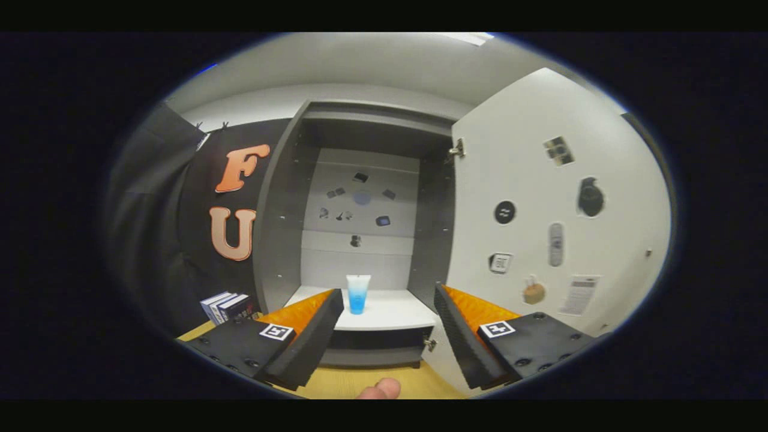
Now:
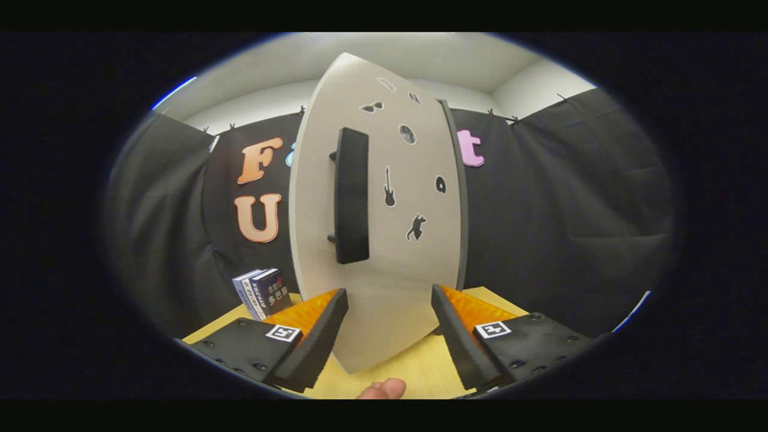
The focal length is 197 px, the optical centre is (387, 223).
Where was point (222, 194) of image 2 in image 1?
[199, 200]
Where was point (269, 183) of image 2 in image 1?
[246, 197]
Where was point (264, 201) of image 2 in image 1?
[239, 217]
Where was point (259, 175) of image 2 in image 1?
[238, 186]
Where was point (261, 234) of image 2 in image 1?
[234, 252]
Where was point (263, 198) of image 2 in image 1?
[238, 213]
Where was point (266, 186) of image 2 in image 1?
[244, 200]
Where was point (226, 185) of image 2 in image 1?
[204, 191]
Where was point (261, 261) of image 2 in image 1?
[232, 279]
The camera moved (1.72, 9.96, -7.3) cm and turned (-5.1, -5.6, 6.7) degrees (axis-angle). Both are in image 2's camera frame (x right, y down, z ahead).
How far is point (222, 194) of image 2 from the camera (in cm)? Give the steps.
Match in image 1: (199, 200)
Lens distortion: too large to triangulate
Depth by eye ≈ 82.2 cm
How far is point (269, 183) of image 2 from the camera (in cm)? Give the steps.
Match in image 1: (246, 197)
Lens distortion: too large to triangulate
Depth by eye ≈ 85.4 cm
